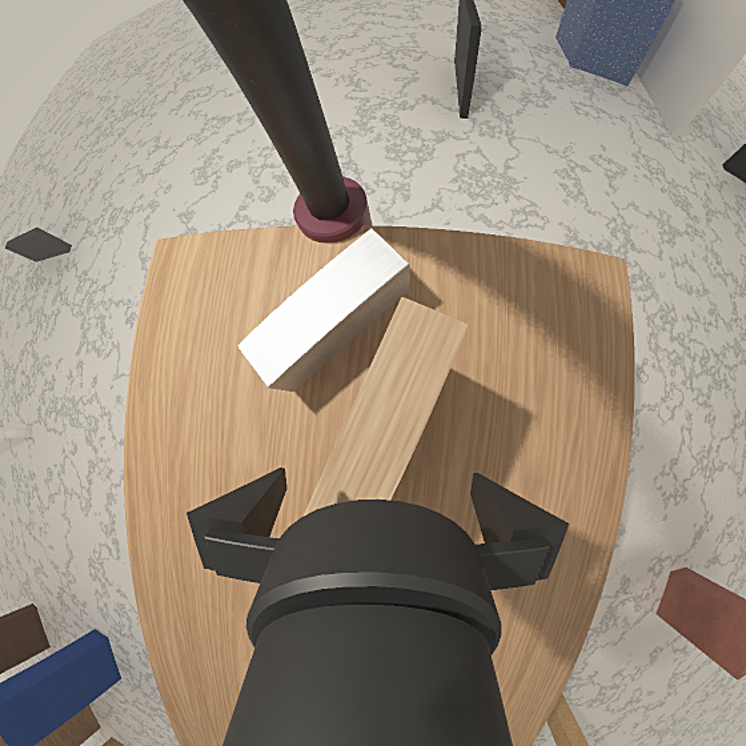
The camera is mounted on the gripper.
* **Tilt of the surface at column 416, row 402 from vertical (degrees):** 90
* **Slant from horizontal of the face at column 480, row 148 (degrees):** 0
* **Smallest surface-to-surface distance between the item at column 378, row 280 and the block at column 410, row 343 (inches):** 1.7
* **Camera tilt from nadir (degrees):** 8
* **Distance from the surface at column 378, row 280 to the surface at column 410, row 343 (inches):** 4.8
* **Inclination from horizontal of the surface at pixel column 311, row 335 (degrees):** 1
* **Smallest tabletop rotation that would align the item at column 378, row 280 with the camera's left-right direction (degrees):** 41
